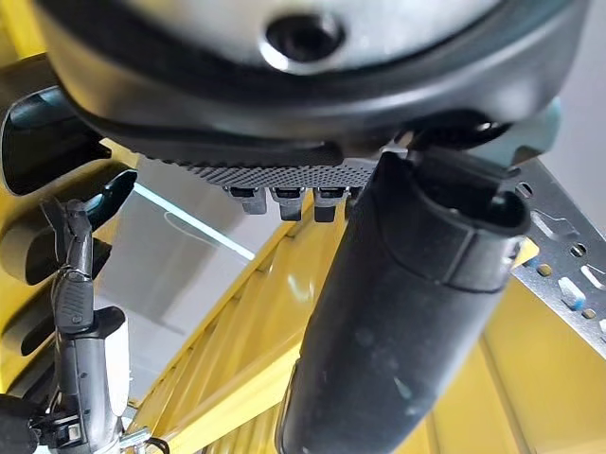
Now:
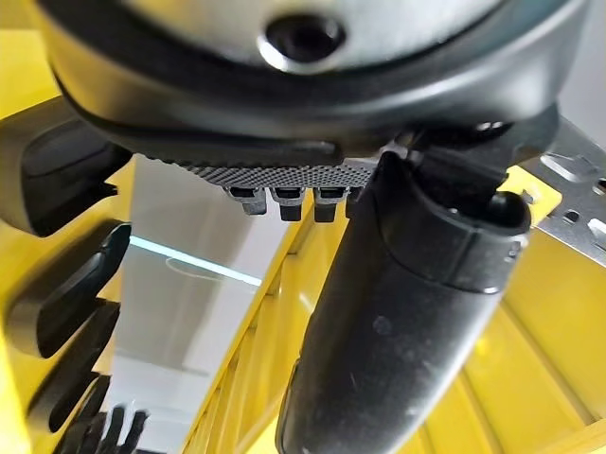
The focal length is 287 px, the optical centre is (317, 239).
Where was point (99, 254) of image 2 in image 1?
[101, 195]
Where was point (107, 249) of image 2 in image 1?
[109, 191]
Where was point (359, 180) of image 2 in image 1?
on the gripper
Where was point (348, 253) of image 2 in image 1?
on the gripper
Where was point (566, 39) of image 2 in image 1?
on the gripper
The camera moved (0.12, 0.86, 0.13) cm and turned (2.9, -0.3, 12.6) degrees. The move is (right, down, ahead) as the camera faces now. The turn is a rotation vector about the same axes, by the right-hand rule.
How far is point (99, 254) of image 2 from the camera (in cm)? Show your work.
Match in image 1: (101, 195)
Lens distortion: small
With the camera's turn undone = (101, 195) rotated by (-2.9, 0.3, -12.6) degrees = (101, 257)
Disparity in y = 257 - 254 = 3 px, too small to triangulate
Estimated depth ~ 51.7 cm
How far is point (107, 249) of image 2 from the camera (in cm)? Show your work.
Match in image 1: (109, 191)
Lens distortion: small
With the camera's turn undone = (109, 191) rotated by (-2.9, 0.3, -12.6) degrees = (108, 252)
Disparity in y = 252 - 249 = 3 px, too small to triangulate
Estimated depth ~ 53.8 cm
